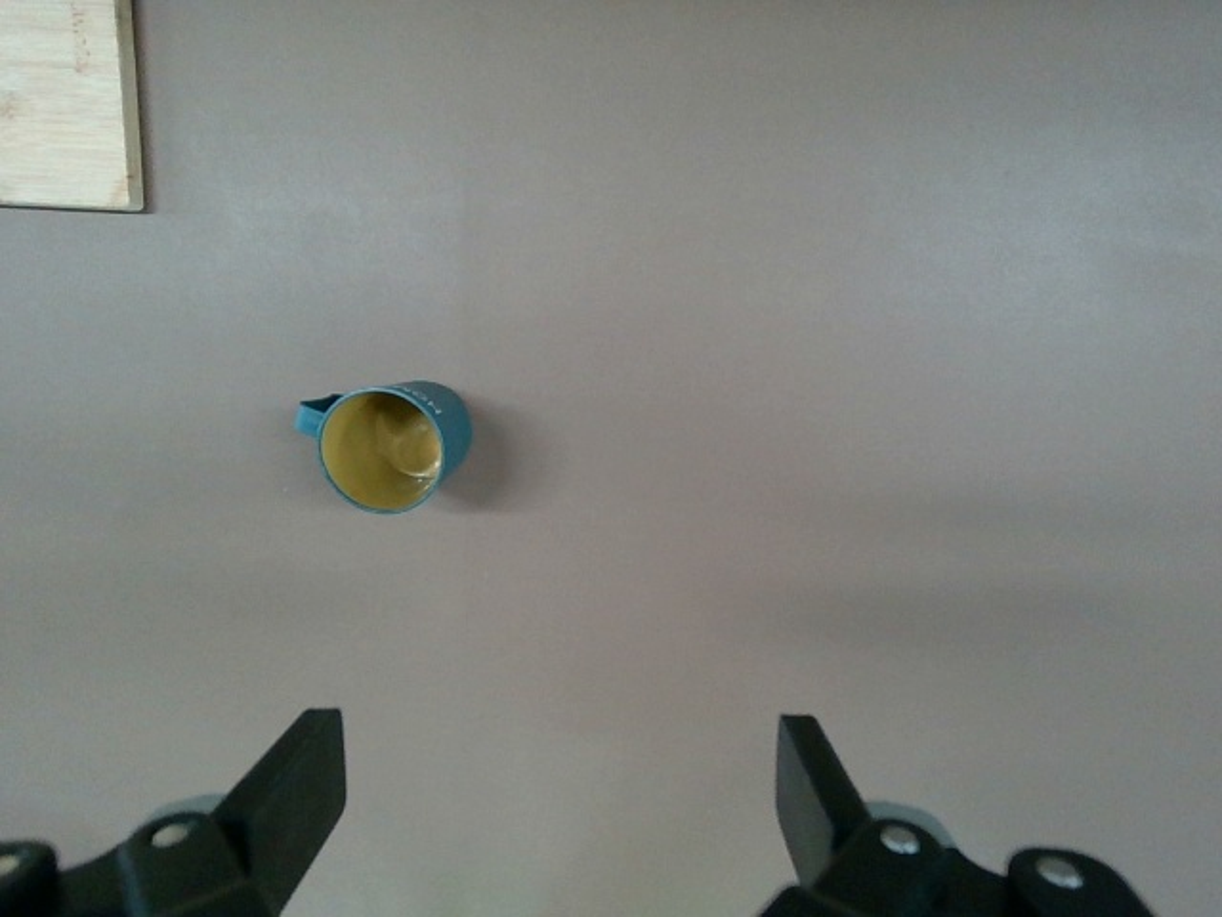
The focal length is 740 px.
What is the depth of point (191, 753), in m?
0.618
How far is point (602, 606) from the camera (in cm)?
58.4
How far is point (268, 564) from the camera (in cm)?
58.5
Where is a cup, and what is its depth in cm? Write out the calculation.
Location: (392, 440)
Endpoints: (322, 463), (469, 431)
Apparent size = sqrt((469 - 322)^2 + (463 - 431)^2) = 150 px
Physical size: about 10.5 cm
Depth = focal length * physical size / apparent size = 740 * 10.5 / 150 = 51.8 cm
